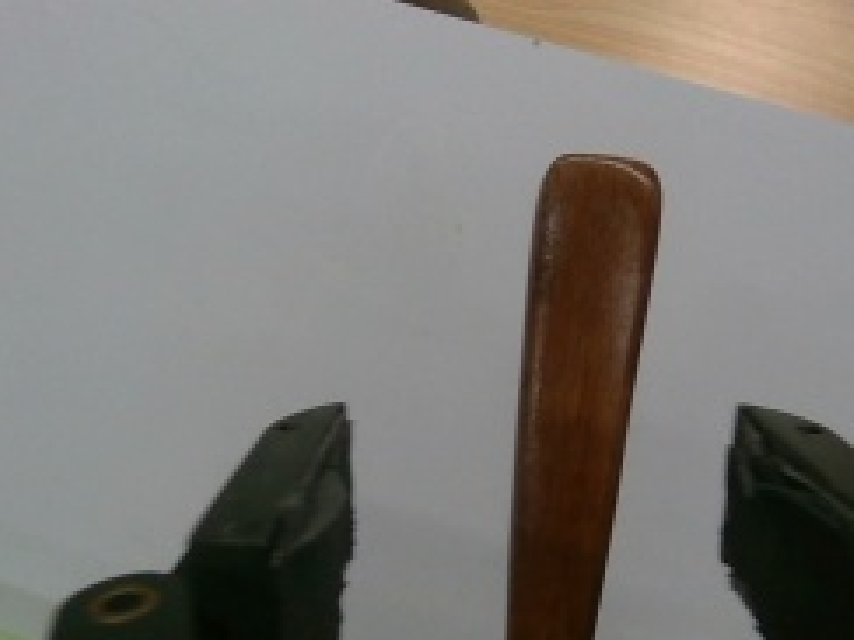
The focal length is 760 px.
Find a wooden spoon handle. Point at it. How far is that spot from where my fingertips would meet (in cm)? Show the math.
Where the fingertips would meet: pixel (534, 477), depth ≈ 11.2 cm
Wooden spoon handle: pixel (596, 222), depth ≈ 9.7 cm
Forward = object depth - fingertip depth = 9.7 - 11.2 = -1.5 cm
Right of the fingertips ≈ 0.7 cm
Down from the fingertips ≈ -3.4 cm
Straight-line distance = √(forward² + right² + down²) = √((-1.5)² + 0.7² + (-3.4)²) = 3.8 cm
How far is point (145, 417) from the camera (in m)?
0.20
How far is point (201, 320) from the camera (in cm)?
21.3
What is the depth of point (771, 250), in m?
0.23
